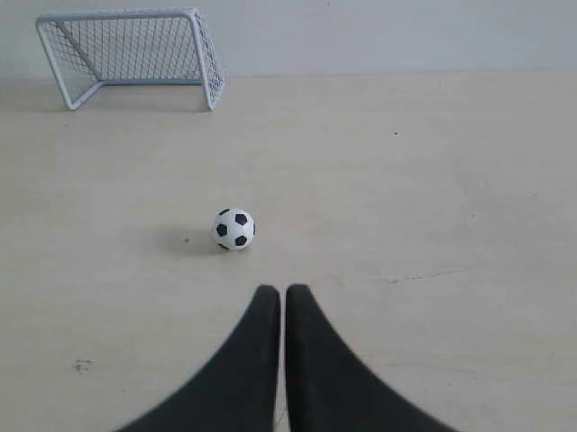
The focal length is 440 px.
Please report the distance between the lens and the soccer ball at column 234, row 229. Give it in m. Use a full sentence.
The range from the camera to the soccer ball at column 234, row 229 is 0.354 metres.
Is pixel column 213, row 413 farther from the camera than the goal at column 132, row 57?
nope
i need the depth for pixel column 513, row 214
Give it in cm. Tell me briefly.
The depth of pixel column 513, row 214 is 39.4 centimetres.
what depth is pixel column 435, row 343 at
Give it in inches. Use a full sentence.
The range from the camera to pixel column 435, row 343 is 11.7 inches.
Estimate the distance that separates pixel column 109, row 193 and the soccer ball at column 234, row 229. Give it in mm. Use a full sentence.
The distance separating pixel column 109, row 193 and the soccer ball at column 234, row 229 is roughly 178 millimetres.
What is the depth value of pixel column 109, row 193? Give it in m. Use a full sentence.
The range from the camera to pixel column 109, row 193 is 0.459 metres.
